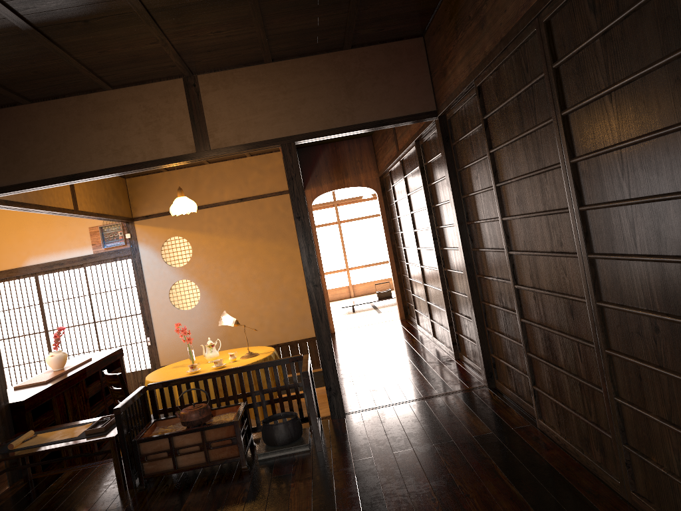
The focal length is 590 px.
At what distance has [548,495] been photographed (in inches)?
101

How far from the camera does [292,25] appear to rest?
3638mm

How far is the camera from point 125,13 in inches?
120

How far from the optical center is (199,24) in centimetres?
336

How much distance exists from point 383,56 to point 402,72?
0.18 meters

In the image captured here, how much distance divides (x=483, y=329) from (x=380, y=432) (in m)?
1.10

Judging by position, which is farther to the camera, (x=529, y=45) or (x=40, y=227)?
(x=40, y=227)

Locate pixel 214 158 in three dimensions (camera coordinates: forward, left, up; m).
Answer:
(4.28, 0.91, 0.58)

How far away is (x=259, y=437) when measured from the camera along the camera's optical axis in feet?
13.5

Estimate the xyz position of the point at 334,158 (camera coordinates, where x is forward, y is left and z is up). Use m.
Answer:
(8.14, 0.09, 1.10)

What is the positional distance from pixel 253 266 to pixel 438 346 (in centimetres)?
310

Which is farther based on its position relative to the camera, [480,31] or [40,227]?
[40,227]

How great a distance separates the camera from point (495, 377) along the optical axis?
13.9 feet

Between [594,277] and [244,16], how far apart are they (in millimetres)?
2348

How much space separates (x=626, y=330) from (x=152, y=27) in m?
2.79

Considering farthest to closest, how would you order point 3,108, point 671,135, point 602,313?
point 3,108 > point 602,313 > point 671,135

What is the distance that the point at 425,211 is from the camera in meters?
5.49

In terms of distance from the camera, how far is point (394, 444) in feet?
11.5

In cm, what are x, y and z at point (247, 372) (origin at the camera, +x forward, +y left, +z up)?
(416, 66, -94)

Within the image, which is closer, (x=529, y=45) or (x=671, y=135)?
(x=671, y=135)

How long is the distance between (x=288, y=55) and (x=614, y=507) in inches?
131

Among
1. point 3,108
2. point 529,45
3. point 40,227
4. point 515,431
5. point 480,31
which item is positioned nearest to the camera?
point 529,45

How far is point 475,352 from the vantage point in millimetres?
4778
